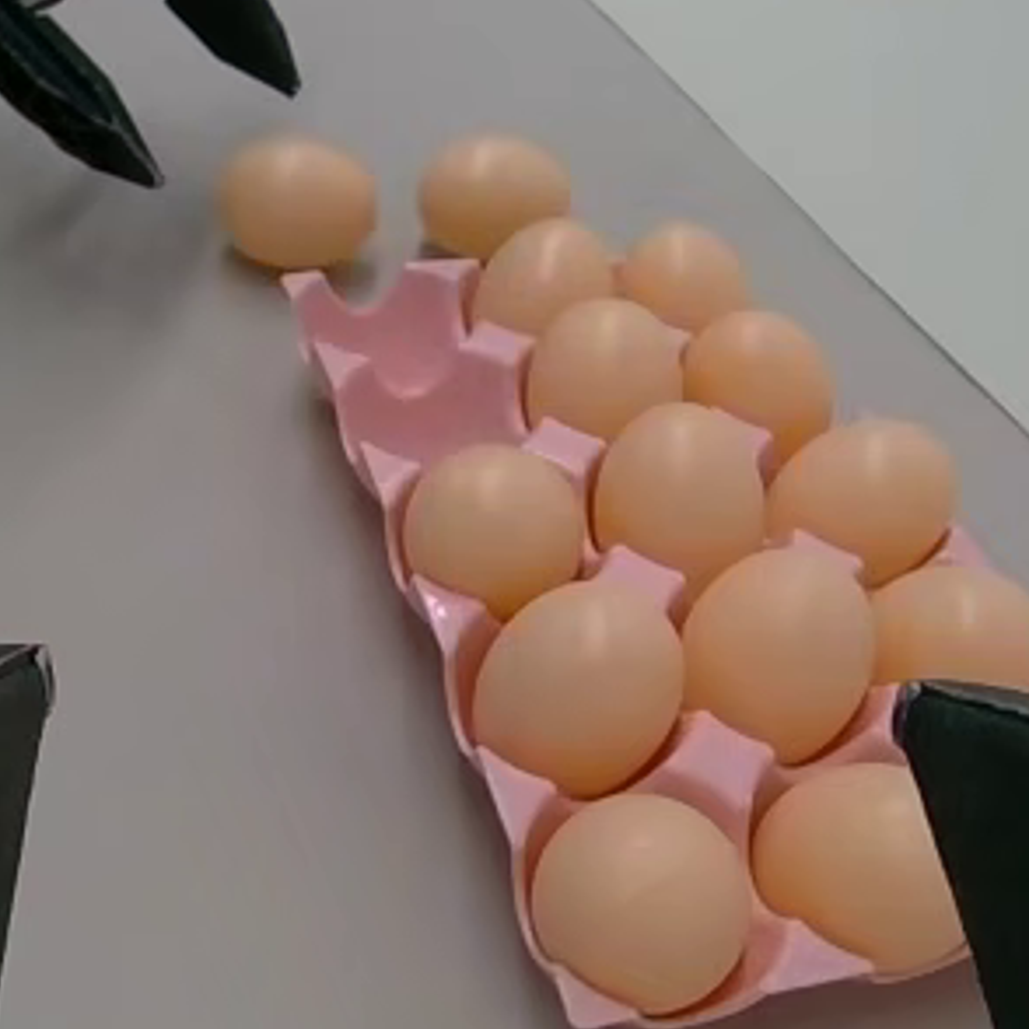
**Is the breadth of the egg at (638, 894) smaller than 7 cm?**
yep

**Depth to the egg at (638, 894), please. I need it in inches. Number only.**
9.4

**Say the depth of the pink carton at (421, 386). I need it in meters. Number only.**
0.371

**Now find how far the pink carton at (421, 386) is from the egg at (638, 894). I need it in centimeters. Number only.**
17.5

